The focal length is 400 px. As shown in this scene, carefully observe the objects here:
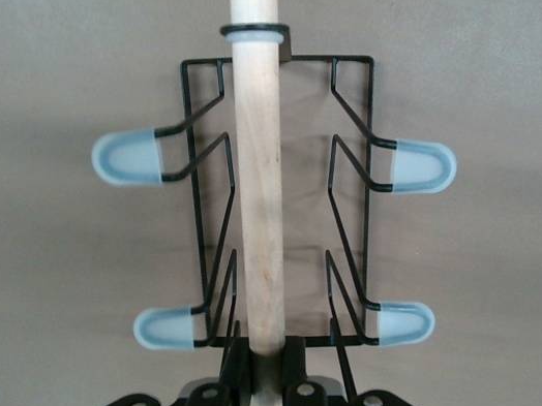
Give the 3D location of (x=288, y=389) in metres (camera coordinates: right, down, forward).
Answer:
(0.005, 0.056, 0.118)

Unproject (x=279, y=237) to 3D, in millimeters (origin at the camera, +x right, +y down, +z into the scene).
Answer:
(3, 12, 135)

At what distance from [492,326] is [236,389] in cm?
28.7

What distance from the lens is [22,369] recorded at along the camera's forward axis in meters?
0.369

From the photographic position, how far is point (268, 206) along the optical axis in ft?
0.426

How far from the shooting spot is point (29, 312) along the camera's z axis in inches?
13.76

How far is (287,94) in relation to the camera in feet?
0.924

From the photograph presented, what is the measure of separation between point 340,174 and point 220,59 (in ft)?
0.383

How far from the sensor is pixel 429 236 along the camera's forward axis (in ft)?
1.005

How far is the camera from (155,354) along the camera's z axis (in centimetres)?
35.6

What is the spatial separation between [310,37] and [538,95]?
16.5cm

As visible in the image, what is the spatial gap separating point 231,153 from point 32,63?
14.9 cm

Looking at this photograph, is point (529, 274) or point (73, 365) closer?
point (529, 274)

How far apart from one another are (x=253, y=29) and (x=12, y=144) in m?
0.265

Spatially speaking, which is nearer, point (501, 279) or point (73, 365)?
point (501, 279)

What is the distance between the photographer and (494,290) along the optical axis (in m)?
0.317

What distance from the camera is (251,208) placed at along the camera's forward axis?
13.0 cm

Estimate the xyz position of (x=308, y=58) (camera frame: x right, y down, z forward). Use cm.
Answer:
(2.6, -9.8, 27.2)

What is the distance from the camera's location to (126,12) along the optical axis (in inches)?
10.74

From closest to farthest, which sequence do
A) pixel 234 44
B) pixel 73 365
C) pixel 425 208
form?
pixel 234 44 → pixel 425 208 → pixel 73 365

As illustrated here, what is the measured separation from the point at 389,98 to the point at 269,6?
0.181m

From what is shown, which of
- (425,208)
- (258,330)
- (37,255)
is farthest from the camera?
(37,255)
